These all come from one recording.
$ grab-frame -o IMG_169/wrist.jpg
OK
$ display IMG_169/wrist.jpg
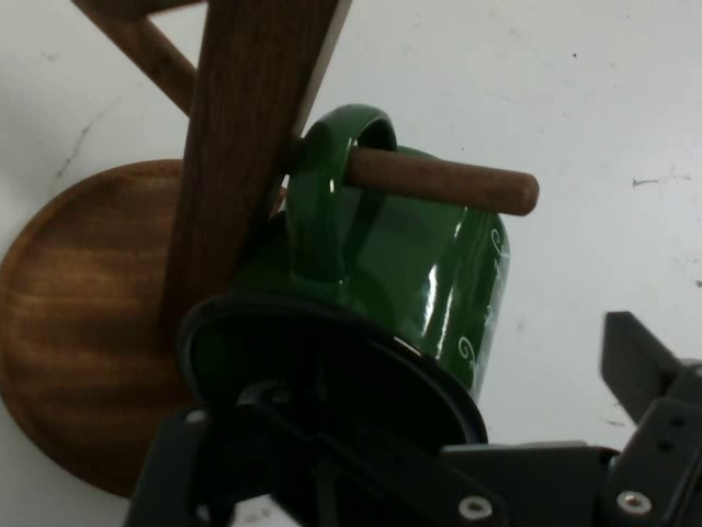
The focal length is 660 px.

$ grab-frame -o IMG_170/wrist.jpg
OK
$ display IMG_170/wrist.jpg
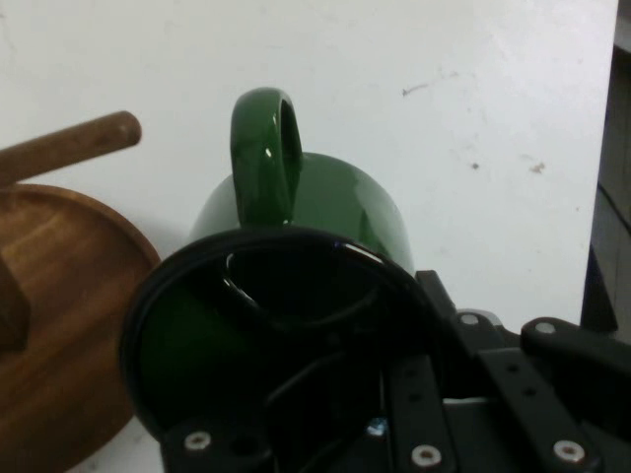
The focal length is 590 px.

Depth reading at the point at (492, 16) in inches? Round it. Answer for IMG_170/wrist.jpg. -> 19 inches.
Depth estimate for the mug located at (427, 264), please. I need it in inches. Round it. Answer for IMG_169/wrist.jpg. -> 7 inches.
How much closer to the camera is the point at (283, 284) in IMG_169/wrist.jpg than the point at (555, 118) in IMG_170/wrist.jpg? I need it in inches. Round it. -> 11 inches.
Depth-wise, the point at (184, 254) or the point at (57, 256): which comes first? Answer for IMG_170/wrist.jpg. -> The point at (184, 254).
